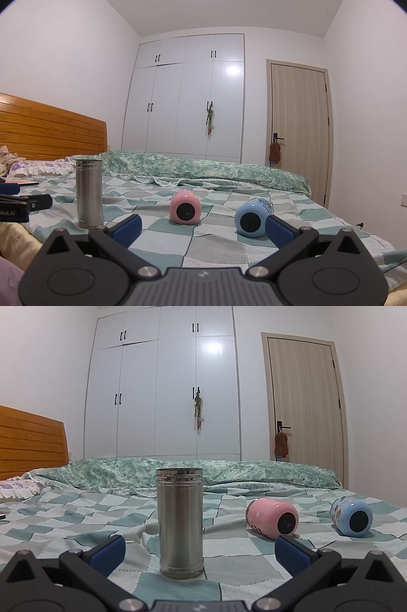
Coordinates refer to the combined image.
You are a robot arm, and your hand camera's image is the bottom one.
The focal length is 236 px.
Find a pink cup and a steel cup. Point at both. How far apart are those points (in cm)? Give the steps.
Pink cup: pixel (272, 518), depth ≈ 44.8 cm
Steel cup: pixel (179, 522), depth ≈ 29.7 cm
Offset across the image ≈ 16.9 cm
Depth offset = 44.8 - 29.7 = 15.1 cm
Distance = sqrt(offset across the image^2 + depth offset^2) = sqrt(16.9^2 + 15.1^2) = 22.7 cm
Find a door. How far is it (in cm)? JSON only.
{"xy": [306, 400], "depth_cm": 229.0}
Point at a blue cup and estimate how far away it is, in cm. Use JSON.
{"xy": [351, 517], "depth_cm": 40.8}
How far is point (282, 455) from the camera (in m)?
2.298
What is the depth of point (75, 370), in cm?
216.9
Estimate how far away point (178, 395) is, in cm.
237.0
